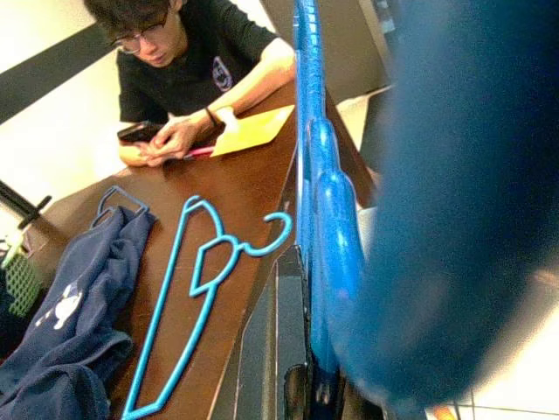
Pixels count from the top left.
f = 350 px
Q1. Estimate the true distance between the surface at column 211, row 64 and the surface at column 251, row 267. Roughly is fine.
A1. 28 inches

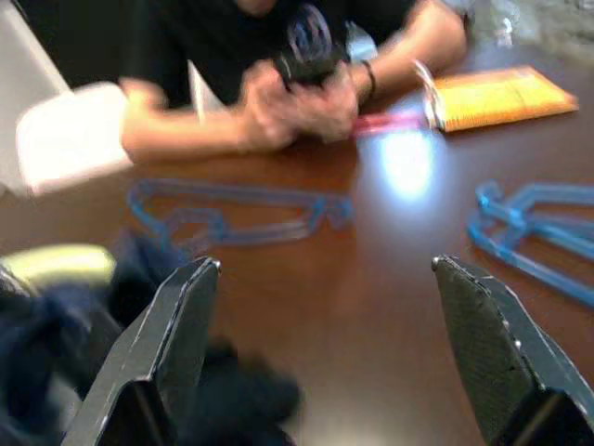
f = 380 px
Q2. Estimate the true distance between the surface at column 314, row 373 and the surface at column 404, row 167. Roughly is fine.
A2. 10 inches

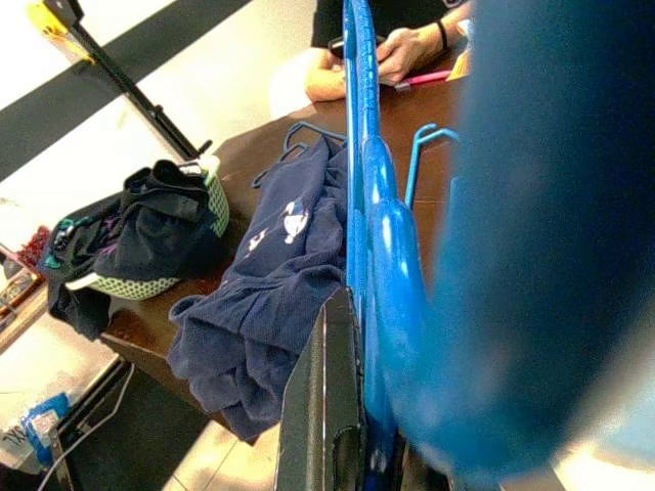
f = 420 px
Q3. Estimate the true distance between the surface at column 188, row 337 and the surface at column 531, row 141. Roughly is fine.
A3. 13 inches

